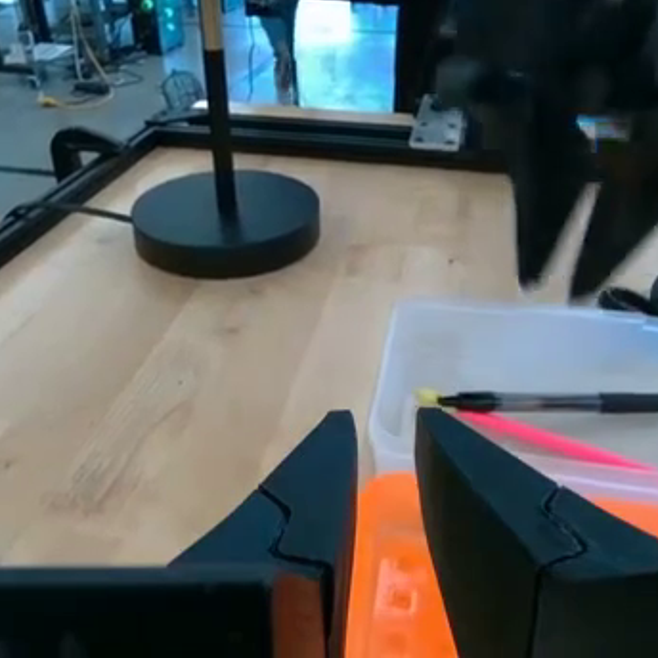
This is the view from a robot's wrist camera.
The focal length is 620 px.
<question>If the gripper moved right, as seen from its wrist camera, would that carry it toward the dark pen at <569, 404>?</question>
<answer>yes</answer>
<question>If the gripper closed right now aiming at the dark pen at <569, 404>, on which side of the dark pen at <569, 404>, from the camera's view, would the gripper close, left or right?</question>
<answer>left</answer>
